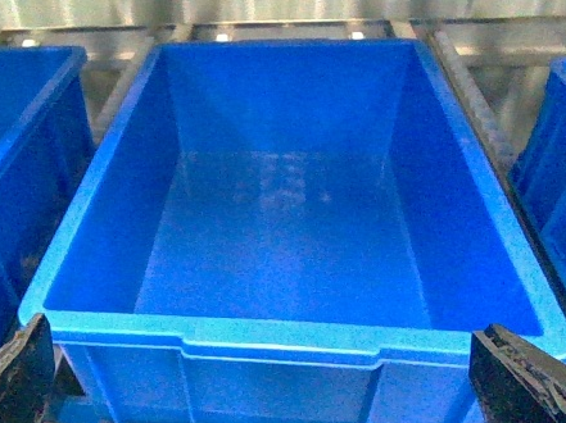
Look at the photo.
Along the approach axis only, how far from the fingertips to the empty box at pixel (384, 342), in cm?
15.5 cm.

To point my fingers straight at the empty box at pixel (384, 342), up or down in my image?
Camera frame says down.

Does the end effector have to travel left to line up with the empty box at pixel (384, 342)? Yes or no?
No.

